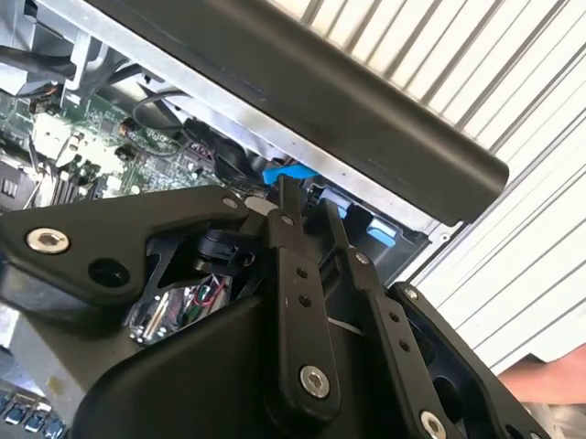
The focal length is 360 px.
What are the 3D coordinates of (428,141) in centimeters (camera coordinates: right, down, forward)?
(6.2, -3.5, 16.3)

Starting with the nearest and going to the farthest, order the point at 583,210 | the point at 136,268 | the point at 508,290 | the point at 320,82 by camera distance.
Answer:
the point at 136,268, the point at 320,82, the point at 583,210, the point at 508,290

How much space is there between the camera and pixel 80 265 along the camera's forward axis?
0.217 ft

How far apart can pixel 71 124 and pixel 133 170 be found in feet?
0.23

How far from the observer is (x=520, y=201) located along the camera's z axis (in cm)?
34.0

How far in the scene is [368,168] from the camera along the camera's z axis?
168 mm

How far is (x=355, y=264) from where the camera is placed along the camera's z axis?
0.12 m

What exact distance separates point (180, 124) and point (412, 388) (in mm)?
309

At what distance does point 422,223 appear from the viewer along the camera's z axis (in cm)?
17.9

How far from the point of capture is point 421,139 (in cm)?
16.2

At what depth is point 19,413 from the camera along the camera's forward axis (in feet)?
1.20

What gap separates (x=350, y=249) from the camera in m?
0.13

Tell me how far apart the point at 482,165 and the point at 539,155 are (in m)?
0.20

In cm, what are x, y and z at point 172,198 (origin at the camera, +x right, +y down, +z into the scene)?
(-3.3, -0.5, 9.9)

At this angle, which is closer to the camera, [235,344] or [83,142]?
[235,344]

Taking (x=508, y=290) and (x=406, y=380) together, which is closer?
(x=406, y=380)

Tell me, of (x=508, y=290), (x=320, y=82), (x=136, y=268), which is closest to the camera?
(x=136, y=268)

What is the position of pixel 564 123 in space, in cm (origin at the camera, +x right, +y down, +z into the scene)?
(22.9, -8.0, 30.1)

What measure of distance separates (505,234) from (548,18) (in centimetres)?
19.0

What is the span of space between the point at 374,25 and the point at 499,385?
264mm

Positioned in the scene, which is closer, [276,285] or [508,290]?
[276,285]

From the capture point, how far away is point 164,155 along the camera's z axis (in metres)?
0.34

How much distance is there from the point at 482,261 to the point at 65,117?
436mm
